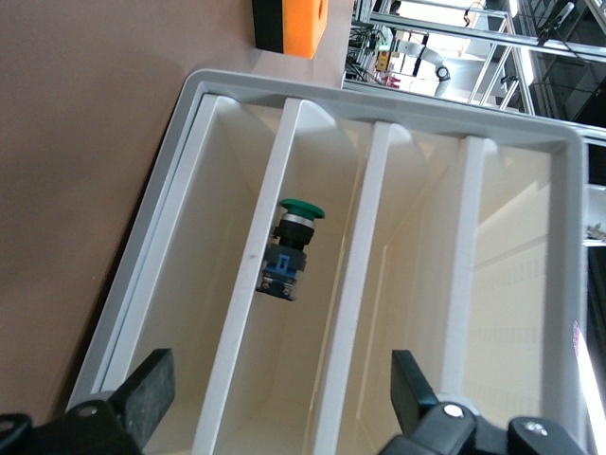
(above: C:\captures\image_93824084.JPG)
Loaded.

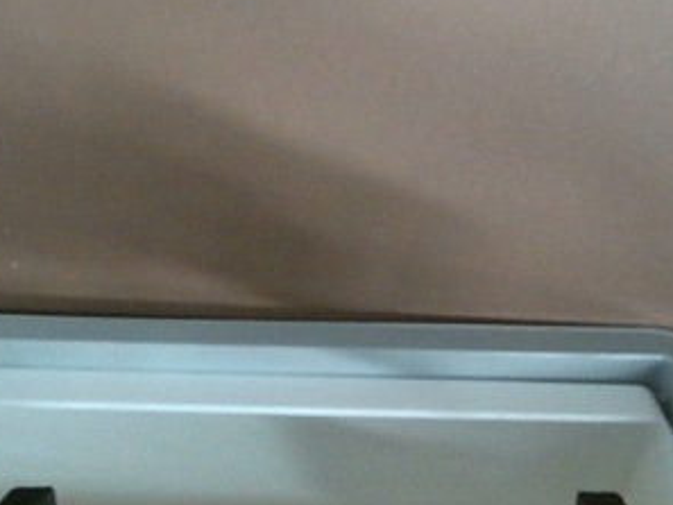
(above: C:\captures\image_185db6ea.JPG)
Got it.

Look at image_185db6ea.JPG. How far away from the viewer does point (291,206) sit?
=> 20.2 cm
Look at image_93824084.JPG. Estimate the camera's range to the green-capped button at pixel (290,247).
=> 28.8 cm
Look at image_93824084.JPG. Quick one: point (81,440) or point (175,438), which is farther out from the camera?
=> Point (175,438)
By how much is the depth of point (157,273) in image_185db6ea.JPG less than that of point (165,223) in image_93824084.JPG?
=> 4.0 cm
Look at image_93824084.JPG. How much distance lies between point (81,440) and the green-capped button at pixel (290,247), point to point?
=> 20.6 cm
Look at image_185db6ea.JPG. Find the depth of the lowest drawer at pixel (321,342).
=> 20.6 cm
